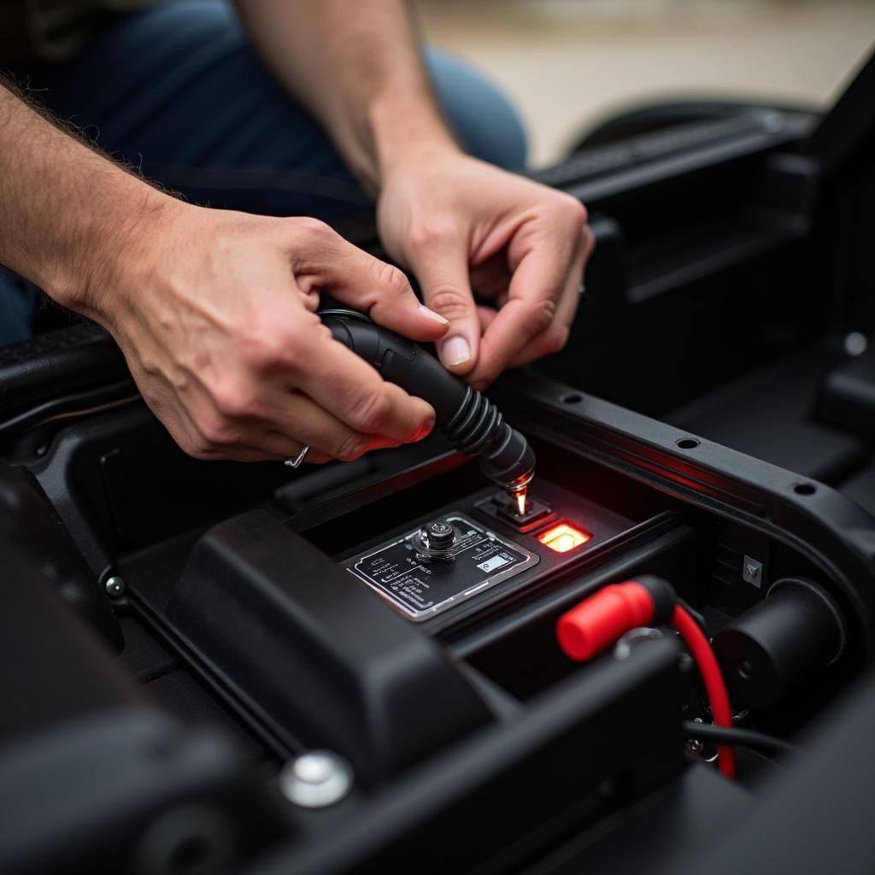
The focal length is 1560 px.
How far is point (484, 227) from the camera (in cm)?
77.1
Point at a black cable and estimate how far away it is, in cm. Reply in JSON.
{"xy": [737, 737], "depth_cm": 60.3}
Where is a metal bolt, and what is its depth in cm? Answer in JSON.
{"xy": [316, 778], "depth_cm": 52.3}
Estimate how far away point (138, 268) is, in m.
0.654
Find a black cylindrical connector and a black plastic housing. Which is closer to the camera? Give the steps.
Black cylindrical connector: pixel (443, 396), depth ≈ 66.3 cm
Black plastic housing: pixel (319, 648), depth ≈ 55.2 cm
Compare the depths: 55.2 < 66.3
Answer: black plastic housing
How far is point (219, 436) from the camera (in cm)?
64.0
